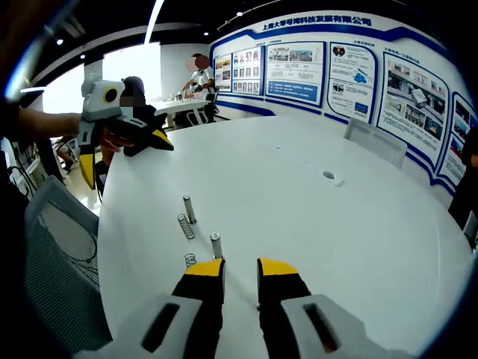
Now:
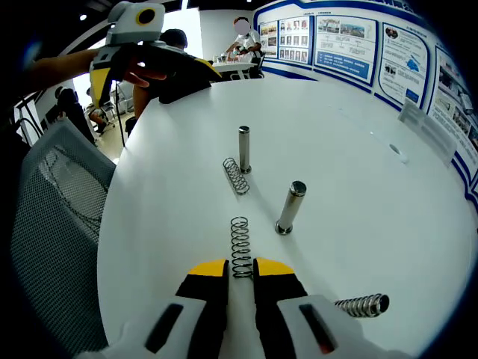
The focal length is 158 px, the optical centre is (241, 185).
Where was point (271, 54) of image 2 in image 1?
[225, 88]
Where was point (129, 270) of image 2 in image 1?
[127, 293]
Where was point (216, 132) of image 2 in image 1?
[172, 190]
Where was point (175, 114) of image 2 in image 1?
[140, 171]
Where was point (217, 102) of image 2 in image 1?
[173, 156]
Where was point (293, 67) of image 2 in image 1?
[246, 99]
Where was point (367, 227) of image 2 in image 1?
[284, 249]
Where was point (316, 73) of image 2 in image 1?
[267, 103]
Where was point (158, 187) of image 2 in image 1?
[136, 237]
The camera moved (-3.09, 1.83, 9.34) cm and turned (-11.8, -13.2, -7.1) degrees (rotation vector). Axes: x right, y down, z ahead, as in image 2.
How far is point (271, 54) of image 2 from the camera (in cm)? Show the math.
Match in image 1: (225, 88)
Lens distortion: too large to triangulate
Depth by eye ≈ 284.3 cm
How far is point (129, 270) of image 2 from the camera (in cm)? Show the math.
Match in image 1: (127, 293)
Lens distortion: too large to triangulate
Depth by eye ≈ 10.8 cm
